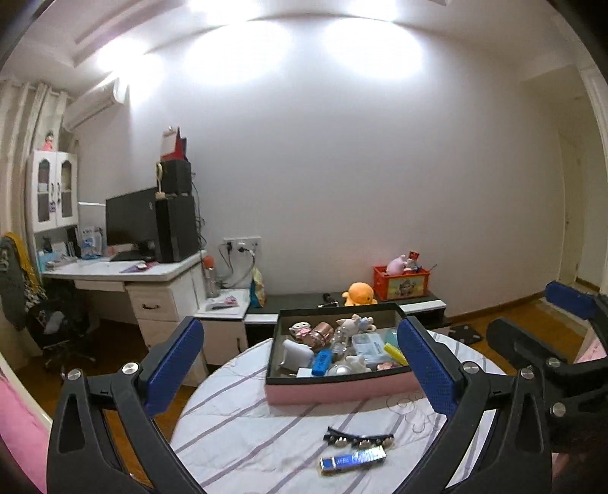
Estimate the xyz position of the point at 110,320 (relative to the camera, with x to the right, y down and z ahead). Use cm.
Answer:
(-189.4, 71.1, 172.0)

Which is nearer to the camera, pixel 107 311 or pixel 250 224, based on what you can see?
pixel 250 224

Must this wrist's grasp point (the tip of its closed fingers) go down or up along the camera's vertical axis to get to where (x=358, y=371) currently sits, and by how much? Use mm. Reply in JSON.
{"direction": "down", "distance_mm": 154}

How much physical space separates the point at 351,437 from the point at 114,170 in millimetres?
2129

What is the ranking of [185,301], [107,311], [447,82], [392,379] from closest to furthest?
[392,379] → [185,301] → [447,82] → [107,311]

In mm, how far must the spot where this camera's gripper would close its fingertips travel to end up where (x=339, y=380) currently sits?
230

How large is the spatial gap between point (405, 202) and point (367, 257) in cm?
45.5

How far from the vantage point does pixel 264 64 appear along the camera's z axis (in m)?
1.23

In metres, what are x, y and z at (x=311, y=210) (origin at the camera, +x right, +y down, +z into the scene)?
(0.080, -0.245, 1.430)

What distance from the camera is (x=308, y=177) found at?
139.0cm

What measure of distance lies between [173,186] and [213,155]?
37.4cm

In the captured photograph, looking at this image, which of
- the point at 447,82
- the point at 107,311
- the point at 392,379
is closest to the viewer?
the point at 392,379

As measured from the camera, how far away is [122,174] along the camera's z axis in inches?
54.54

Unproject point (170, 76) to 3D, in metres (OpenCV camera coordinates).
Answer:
(-0.987, -1.335, 1.229)

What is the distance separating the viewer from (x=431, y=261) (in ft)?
4.89

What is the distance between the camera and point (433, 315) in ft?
3.83

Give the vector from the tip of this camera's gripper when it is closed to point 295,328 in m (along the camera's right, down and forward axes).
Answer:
(-0.005, 0.133, 0.353)

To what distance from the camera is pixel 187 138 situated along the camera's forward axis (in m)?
1.34

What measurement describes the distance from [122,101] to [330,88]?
1.70m

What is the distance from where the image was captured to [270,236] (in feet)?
4.80

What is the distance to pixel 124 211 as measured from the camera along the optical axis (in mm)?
1275

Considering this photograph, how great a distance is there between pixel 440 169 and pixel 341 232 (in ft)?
2.86

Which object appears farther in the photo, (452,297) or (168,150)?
(452,297)

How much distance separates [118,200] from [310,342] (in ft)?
5.33

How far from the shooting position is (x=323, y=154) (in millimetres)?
1362

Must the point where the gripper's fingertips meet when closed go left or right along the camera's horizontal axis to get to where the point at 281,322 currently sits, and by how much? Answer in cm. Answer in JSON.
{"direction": "left", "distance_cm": 3.8}

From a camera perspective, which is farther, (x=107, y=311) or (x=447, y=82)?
(x=107, y=311)
